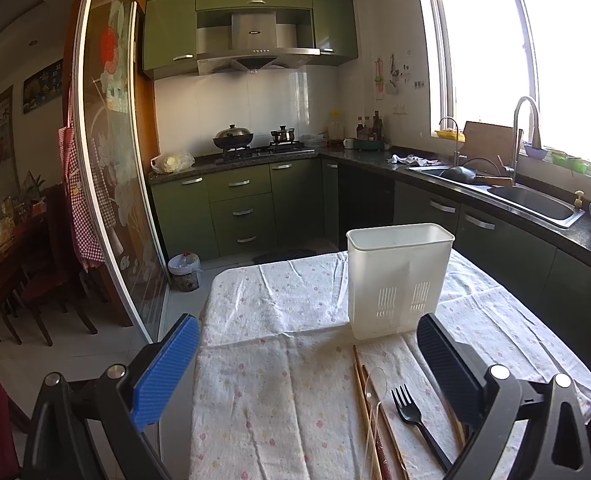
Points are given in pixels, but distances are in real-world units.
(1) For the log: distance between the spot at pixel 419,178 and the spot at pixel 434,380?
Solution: Roughly 35.8 inches in a straight line.
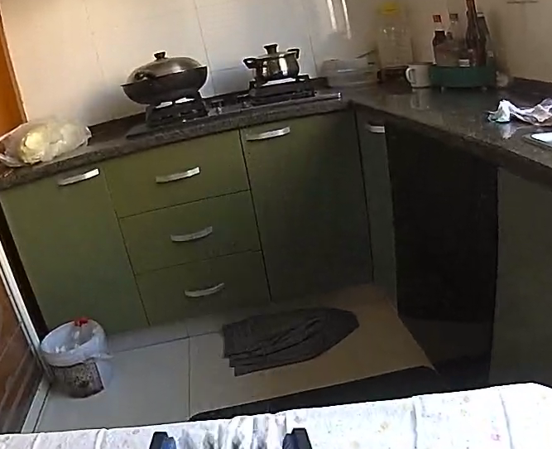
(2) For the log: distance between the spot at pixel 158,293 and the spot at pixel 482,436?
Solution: Roughly 64.6 inches in a straight line.
